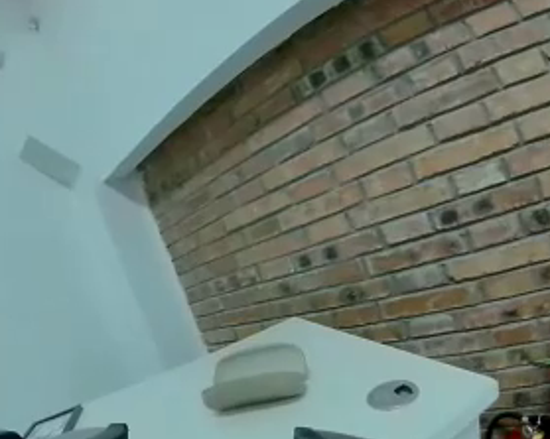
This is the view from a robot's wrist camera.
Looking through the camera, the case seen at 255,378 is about 15.4 inches away.
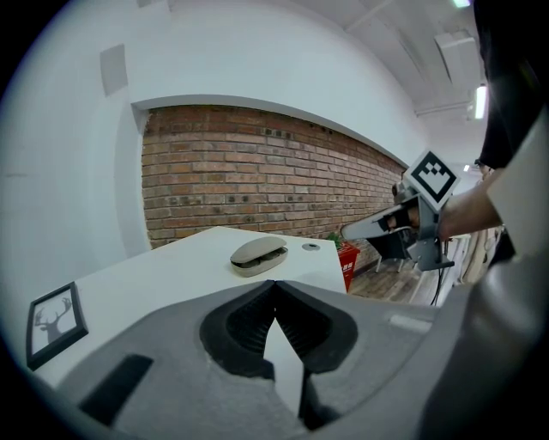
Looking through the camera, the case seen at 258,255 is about 12.4 inches away.
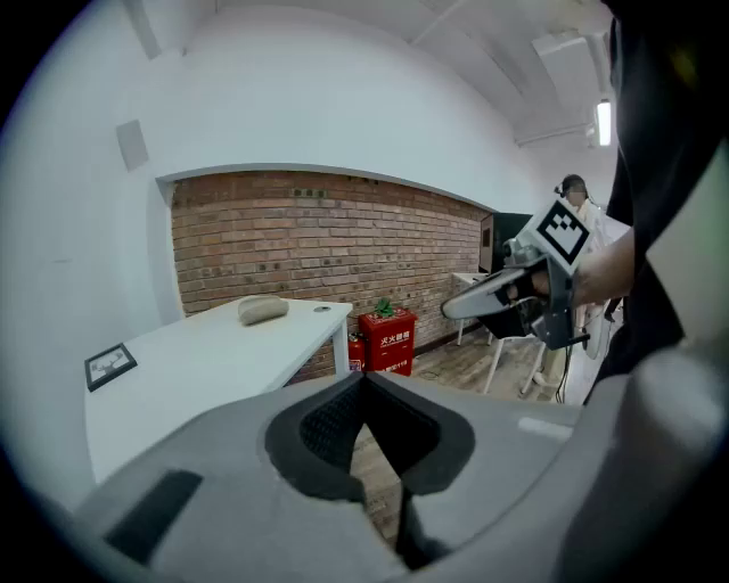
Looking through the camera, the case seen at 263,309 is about 20.1 inches away.
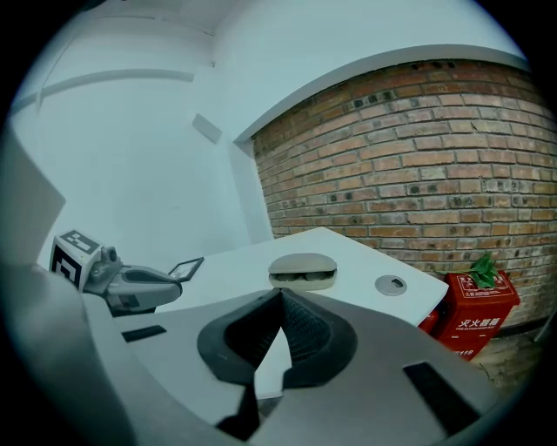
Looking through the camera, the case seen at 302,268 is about 11.2 inches away.
